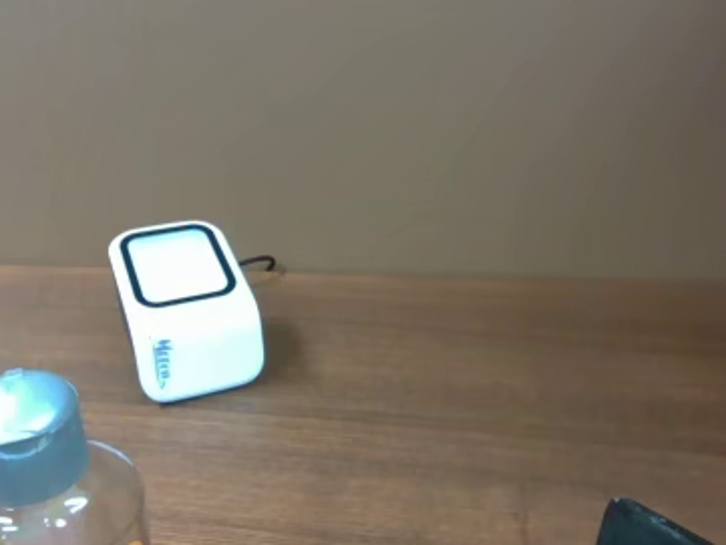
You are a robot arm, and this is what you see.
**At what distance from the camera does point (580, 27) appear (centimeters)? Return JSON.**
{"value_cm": 54.1}

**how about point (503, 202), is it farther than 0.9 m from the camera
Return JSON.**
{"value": false}

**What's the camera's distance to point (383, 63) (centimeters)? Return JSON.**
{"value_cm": 55.6}

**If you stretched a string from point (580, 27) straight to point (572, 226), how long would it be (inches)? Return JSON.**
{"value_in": 6.6}

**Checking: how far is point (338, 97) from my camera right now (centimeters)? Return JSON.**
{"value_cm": 56.9}

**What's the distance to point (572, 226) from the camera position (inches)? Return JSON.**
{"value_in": 24.0}

